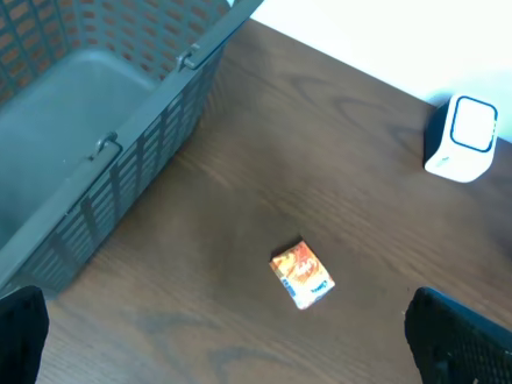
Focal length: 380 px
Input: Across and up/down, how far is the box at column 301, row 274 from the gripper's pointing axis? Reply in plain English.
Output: Move the gripper 3.9 inches right and 10.1 inches down.
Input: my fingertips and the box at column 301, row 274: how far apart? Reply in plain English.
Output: Distance from the fingertips to the box: 16.4 inches.
